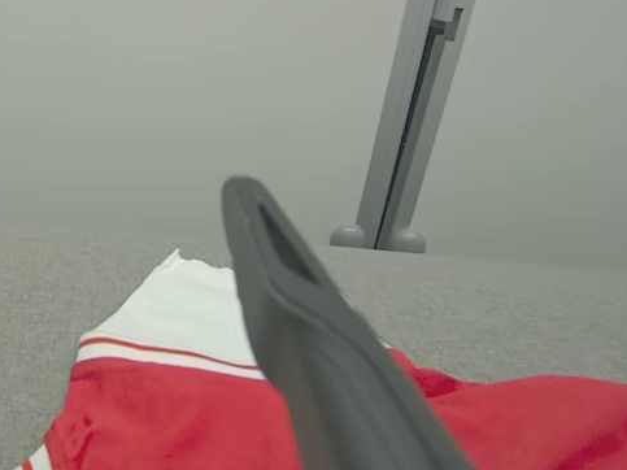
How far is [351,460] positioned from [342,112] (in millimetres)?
702

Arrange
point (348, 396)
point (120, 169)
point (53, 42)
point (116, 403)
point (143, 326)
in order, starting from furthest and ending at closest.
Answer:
point (120, 169), point (53, 42), point (143, 326), point (116, 403), point (348, 396)

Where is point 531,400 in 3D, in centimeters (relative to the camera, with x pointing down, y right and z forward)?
(7.5, 9.6, 34.6)

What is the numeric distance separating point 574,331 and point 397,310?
10.5 cm

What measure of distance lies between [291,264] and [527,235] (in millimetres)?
829

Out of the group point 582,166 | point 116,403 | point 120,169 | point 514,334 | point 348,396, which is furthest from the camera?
point 582,166

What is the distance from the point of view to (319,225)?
32.27 inches

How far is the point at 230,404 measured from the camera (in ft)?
1.000

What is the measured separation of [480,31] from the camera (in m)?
0.739

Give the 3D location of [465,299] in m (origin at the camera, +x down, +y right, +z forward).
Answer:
(0.039, 0.093, 0.462)

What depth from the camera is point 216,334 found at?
35.6cm

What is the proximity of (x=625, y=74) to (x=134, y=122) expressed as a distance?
543mm

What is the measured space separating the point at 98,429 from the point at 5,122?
527 millimetres

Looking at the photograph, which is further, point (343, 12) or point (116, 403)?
point (343, 12)

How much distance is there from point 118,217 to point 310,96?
0.272m

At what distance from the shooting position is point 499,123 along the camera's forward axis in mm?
798

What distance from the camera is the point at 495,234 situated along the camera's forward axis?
872 millimetres

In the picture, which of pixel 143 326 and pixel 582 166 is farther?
pixel 582 166

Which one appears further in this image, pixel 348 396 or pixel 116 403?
pixel 116 403

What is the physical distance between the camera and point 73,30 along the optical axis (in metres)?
0.644

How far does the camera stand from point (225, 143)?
29.26 inches

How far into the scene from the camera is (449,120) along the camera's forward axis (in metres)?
0.785

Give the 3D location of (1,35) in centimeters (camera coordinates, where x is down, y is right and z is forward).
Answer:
(-21.9, -33.5, 62.8)
